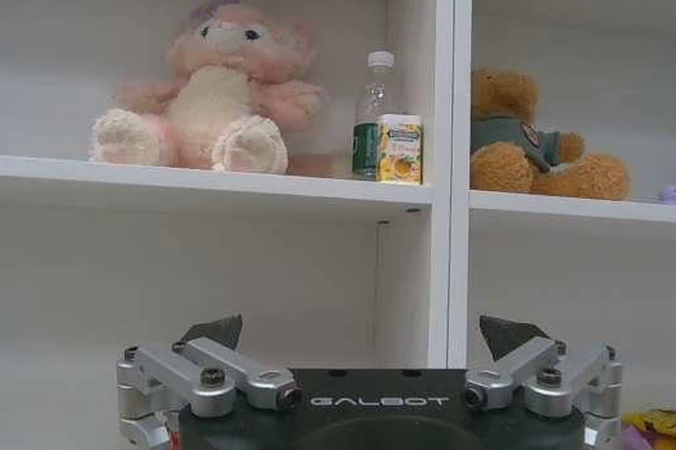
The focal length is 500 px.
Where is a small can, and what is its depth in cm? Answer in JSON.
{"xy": [399, 130], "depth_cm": 52.4}
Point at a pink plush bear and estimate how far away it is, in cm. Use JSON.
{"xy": [236, 59], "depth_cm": 60.1}
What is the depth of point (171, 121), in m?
0.57
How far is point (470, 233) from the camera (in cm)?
74.0
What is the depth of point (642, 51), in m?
0.82
